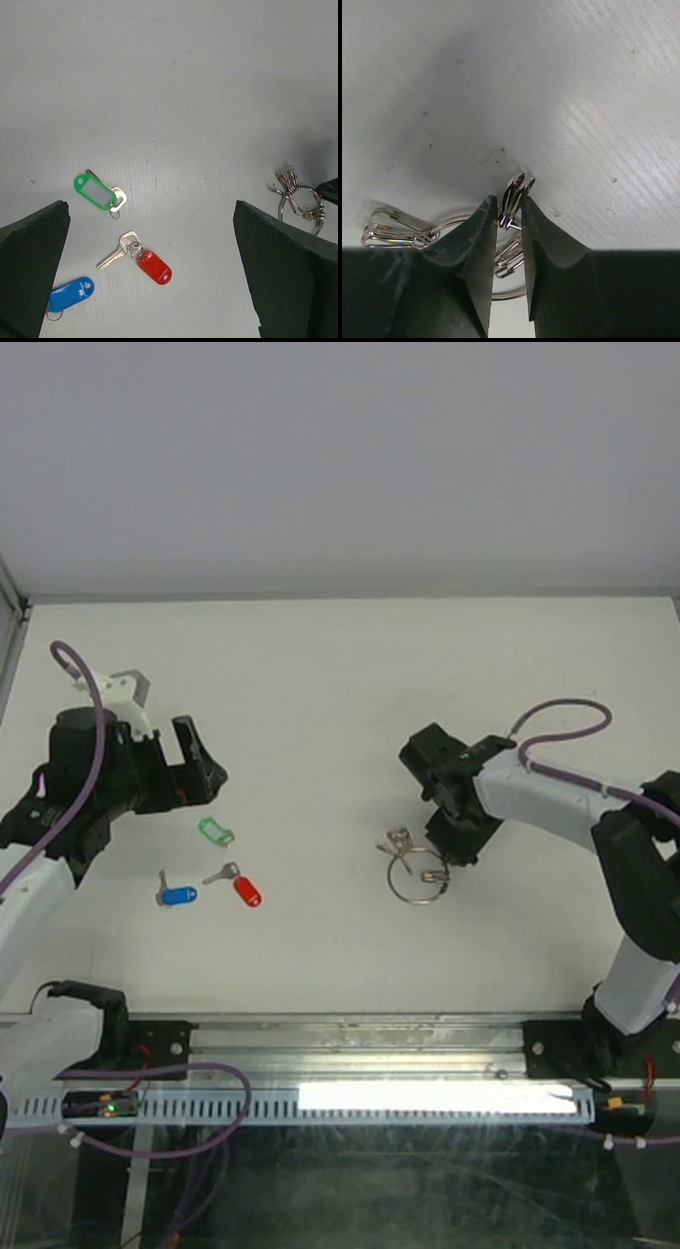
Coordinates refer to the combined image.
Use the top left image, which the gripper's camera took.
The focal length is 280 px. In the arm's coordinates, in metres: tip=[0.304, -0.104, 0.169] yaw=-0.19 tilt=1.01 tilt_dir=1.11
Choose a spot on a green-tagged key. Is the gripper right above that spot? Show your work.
Green-tagged key: pixel (95, 191)
Spot straight below the gripper: (98, 199)
Error right in the picture ≈ -0.003 m
Error up in the picture ≈ 0.009 m
Picture right, in the arm's axes = (cos(yaw), sin(yaw)) = (cos(-0.19), sin(-0.19)) = (0.982, -0.189)
Picture up, in the arm's axes = (-sin(yaw), cos(yaw)) = (0.189, 0.982)
Move = error right * picture right + error up * picture up = -0.003 * (0.982, -0.189) + 0.009 * (0.189, 0.982) = (-0.001, 0.009) m
Target = tip + move = (0.304, -0.104) + (-0.001, 0.009) = (0.303, -0.095) m
Length of the move = sqrt((-0.001)^2 + 0.009^2) = 0.009 m
Lined up (within 0.02 m)? 0.009 < 0.02, so yes
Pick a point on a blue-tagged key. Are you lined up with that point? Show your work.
Blue-tagged key: pixel (71, 293)
Spot straight below the gripper: (98, 199)
Error right in the picture ≈ -0.024 m
Error up in the picture ≈ -0.091 m
Picture right, in the arm's axes = (cos(yaw), sin(yaw)) = (cos(-0.19), sin(-0.19)) = (0.982, -0.189)
Picture up, in the arm's axes = (-sin(yaw), cos(yaw)) = (0.189, 0.982)
Move = error right * picture right + error up * picture up = -0.024 * (0.982, -0.189) + (-0.091) * (0.189, 0.982) = (-0.041, -0.085) m
Target = tip + move = (0.304, -0.104) + (-0.041, -0.085) = (0.263, -0.189) m
Length of the move = sqrt((-0.041)^2 + (-0.085)^2) = 0.094 m
Lined up (within 0.02 m)? 0.094 >= 0.02, so no
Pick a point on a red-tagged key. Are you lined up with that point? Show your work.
Red-tagged key: pixel (152, 267)
Spot straight below the gripper: (98, 199)
Error right in the picture ≈ 0.061 m
Error up in the picture ≈ -0.074 m
Picture right, in the arm's axes = (cos(yaw), sin(yaw)) = (cos(-0.19), sin(-0.19)) = (0.982, -0.189)
Picture up, in the arm's axes = (-sin(yaw), cos(yaw)) = (0.189, 0.982)
Move = error right * picture right + error up * picture up = 0.061 * (0.982, -0.189) + (-0.074) * (0.189, 0.982) = (0.046, -0.084) m
Target = tip + move = (0.304, -0.104) + (0.046, -0.084) = (0.350, -0.188) m
Length of the move = sqrt(0.046^2 + (-0.084)^2) = 0.096 m
Lined up (within 0.02 m)? 0.096 >= 0.02, so no
